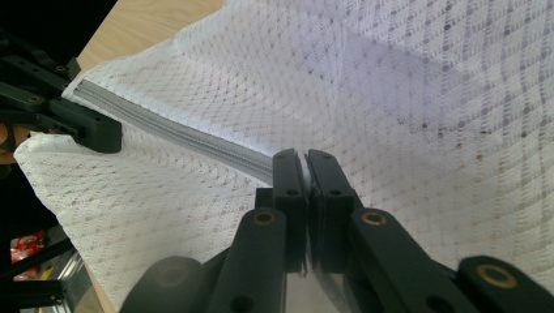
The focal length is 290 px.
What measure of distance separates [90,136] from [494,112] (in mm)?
197

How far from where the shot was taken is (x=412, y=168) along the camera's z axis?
0.444 ft

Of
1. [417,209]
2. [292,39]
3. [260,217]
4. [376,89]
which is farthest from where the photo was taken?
[292,39]

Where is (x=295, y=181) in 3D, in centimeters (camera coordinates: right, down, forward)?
(0.5, 0.7, 8.0)

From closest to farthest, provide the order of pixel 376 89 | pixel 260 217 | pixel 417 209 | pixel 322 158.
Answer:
pixel 260 217 → pixel 322 158 → pixel 417 209 → pixel 376 89

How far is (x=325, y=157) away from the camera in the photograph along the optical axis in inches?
3.73

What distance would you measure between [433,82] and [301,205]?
0.098 m

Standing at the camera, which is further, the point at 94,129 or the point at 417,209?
the point at 94,129

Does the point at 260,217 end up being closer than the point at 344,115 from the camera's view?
Yes

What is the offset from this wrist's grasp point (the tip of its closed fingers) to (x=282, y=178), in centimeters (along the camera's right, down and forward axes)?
(-0.7, 0.0, -3.0)

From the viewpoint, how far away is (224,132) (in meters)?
0.160

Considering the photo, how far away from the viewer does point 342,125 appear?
0.163 m

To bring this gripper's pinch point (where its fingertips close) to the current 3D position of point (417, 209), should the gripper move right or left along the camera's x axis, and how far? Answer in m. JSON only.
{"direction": "right", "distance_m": 0.053}

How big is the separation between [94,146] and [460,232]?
184 mm

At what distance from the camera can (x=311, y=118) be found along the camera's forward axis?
0.580 ft

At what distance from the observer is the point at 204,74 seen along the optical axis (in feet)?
0.675

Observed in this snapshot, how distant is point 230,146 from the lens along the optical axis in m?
0.152

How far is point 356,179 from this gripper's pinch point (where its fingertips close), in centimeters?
4.3

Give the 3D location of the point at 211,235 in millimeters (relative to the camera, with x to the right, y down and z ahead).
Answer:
(-32, 39, 138)

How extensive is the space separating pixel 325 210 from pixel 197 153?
107 millimetres

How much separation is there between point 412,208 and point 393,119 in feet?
0.150

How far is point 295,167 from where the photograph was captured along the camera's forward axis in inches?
3.46

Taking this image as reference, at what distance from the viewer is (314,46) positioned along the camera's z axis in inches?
6.79

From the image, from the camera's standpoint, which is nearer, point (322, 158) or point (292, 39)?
point (322, 158)

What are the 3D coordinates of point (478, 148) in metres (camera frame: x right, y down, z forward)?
(0.086, -0.003, 0.120)

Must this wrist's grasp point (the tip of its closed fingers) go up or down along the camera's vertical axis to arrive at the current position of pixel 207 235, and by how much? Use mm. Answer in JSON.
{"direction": "down", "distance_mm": 32}

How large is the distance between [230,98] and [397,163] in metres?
0.116
